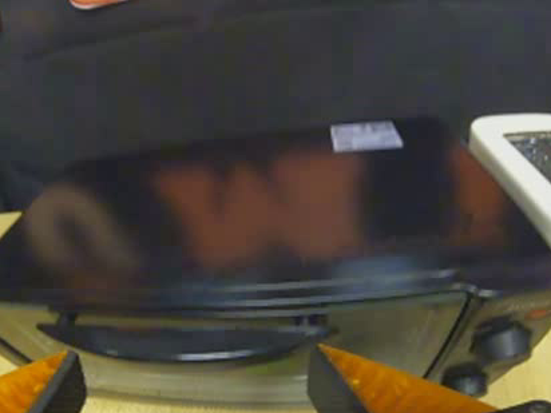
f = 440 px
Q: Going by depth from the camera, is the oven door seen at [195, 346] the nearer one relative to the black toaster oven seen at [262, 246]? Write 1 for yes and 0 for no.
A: 1
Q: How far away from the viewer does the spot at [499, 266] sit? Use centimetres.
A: Approx. 19.8 cm.
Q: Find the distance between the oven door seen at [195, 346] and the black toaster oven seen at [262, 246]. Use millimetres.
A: Approx. 74 mm.
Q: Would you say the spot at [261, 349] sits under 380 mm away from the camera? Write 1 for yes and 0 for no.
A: 1
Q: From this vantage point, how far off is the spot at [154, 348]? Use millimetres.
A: Approx. 206 mm.
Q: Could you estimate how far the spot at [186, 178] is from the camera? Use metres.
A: Approx. 0.332 m.
